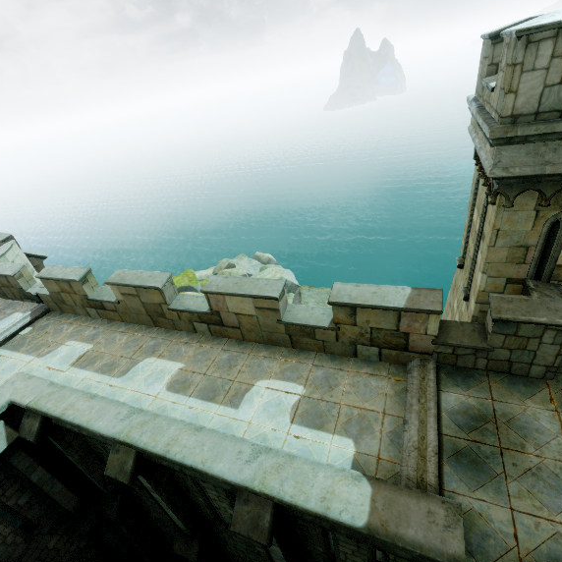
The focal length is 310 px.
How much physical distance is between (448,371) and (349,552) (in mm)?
4275

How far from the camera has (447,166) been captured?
8100cm

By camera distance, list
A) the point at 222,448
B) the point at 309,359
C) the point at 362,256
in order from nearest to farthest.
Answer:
1. the point at 222,448
2. the point at 309,359
3. the point at 362,256

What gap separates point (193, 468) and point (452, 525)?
4.26 meters

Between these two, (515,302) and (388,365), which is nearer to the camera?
(515,302)

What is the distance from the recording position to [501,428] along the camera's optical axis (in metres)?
5.83

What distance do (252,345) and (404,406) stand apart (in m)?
4.29

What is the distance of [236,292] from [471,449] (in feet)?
19.3

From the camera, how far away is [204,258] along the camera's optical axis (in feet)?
217

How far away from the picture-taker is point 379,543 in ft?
16.1

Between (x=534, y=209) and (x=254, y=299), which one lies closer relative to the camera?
(x=534, y=209)

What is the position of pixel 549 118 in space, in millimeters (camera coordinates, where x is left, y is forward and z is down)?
(-4126, 5115, -2493)

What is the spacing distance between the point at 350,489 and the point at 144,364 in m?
6.66

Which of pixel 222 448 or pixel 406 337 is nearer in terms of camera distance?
pixel 222 448

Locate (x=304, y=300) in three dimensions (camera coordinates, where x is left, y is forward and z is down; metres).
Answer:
(-1.65, 23.07, 1.44)

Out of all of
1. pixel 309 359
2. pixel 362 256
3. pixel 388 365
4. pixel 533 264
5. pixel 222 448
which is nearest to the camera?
pixel 222 448

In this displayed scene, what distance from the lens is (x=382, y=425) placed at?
6.46 m

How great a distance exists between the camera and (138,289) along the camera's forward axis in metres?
9.71

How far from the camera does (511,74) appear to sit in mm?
5007

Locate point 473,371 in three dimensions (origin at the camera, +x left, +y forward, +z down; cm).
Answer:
(-415, 694, 198)

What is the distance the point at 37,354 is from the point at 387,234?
201ft

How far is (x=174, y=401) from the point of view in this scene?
7783mm

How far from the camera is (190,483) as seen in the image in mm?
7544
